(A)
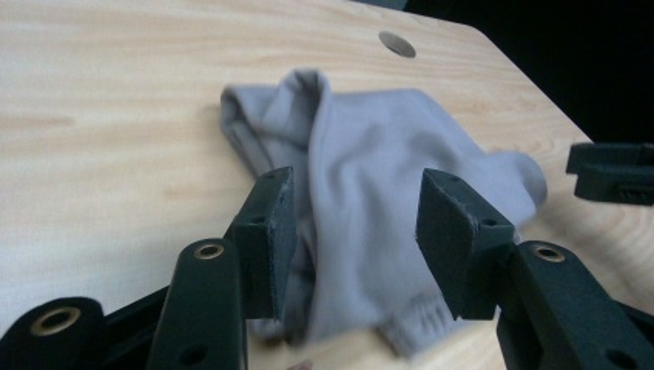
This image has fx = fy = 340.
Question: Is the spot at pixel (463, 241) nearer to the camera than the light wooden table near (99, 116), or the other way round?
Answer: The spot at pixel (463, 241)

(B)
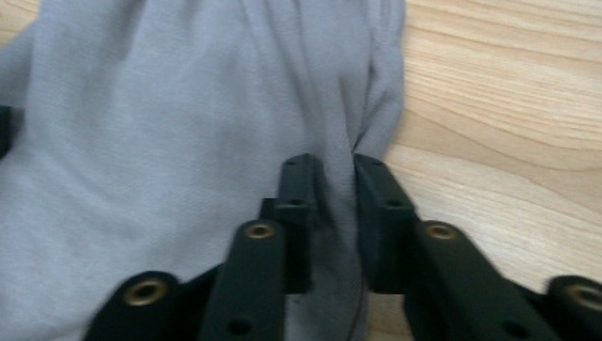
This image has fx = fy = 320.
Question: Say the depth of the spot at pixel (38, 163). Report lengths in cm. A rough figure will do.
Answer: 11 centimetres

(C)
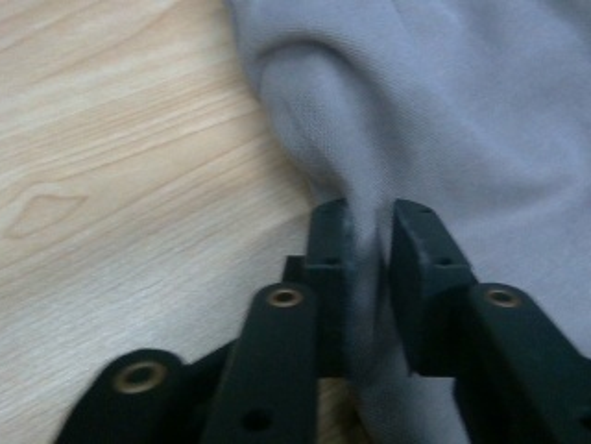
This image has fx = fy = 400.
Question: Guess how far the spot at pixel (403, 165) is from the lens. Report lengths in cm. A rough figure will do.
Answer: 10 centimetres

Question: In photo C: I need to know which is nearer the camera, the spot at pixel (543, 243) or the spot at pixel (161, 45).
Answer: The spot at pixel (543, 243)

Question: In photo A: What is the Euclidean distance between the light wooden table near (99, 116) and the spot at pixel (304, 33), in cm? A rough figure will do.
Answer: 21 centimetres

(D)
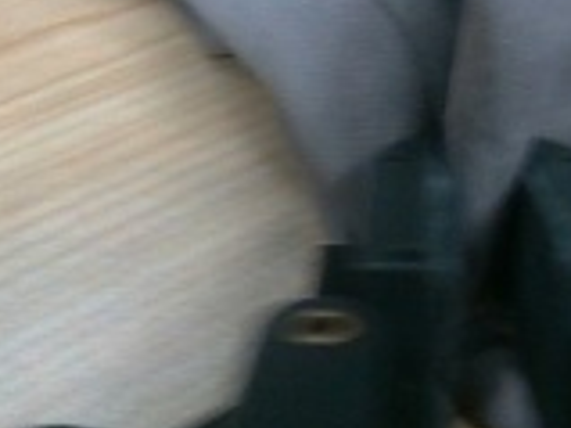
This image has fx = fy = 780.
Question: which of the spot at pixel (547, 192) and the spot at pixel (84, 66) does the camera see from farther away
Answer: The spot at pixel (84, 66)

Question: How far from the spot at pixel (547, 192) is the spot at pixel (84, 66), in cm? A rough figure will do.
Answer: 8 centimetres

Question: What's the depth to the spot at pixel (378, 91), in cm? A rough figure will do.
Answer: 10 centimetres

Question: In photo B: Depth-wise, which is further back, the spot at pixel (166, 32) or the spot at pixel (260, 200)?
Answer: The spot at pixel (166, 32)

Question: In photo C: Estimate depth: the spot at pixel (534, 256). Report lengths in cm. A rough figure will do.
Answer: 10 centimetres

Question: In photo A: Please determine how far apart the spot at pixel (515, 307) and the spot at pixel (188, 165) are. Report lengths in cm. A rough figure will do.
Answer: 17 centimetres

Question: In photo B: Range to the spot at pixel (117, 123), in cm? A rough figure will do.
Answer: 11 centimetres

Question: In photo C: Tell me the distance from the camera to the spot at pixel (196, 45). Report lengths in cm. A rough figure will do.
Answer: 15 centimetres

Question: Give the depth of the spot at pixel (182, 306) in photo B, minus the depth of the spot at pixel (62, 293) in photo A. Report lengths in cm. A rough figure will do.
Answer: -7 centimetres

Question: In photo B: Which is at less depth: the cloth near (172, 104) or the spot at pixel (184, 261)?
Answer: The spot at pixel (184, 261)

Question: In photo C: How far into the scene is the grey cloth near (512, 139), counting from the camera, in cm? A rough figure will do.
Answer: 11 centimetres

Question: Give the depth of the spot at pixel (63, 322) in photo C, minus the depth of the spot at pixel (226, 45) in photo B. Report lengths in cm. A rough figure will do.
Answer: -2 centimetres

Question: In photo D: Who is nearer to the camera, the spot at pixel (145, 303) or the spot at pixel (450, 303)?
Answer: The spot at pixel (450, 303)

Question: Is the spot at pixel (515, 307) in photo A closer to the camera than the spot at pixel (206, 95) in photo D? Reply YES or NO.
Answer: YES

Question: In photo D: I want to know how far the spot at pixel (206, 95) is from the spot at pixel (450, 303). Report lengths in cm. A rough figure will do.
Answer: 6 centimetres

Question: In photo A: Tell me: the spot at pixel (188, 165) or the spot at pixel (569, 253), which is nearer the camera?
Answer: The spot at pixel (569, 253)

